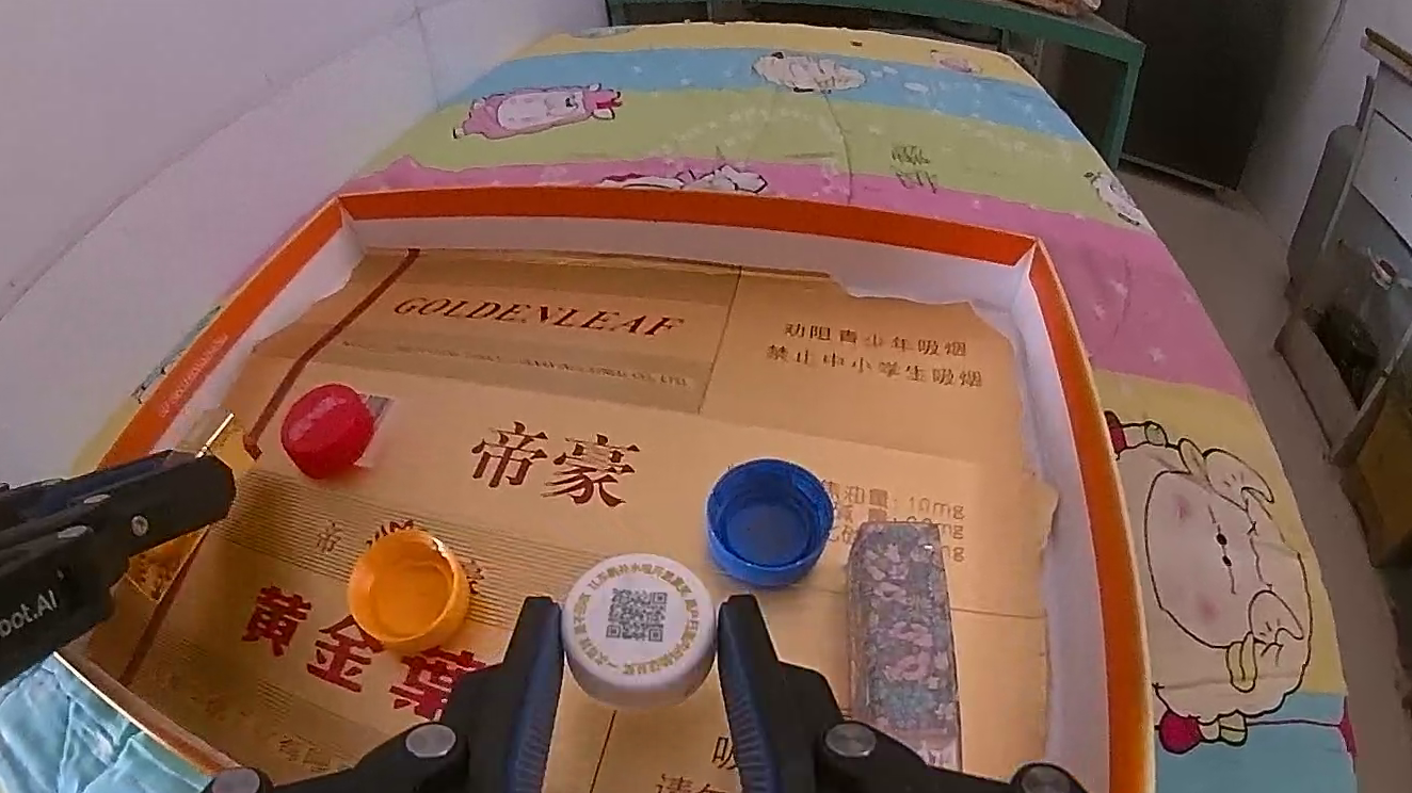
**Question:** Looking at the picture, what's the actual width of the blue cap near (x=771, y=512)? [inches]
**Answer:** 1.2 in wide.

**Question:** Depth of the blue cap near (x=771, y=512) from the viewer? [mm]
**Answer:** I'd estimate 162 mm.

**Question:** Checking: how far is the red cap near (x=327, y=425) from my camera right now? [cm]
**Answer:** It's about 18.6 cm away.

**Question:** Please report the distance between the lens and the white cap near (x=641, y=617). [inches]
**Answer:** 4.7 in or so.

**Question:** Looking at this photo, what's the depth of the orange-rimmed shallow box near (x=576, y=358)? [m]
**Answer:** 0.215 m from the camera.

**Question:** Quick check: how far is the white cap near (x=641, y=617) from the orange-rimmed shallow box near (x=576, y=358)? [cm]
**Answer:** They're about 11.5 cm apart.

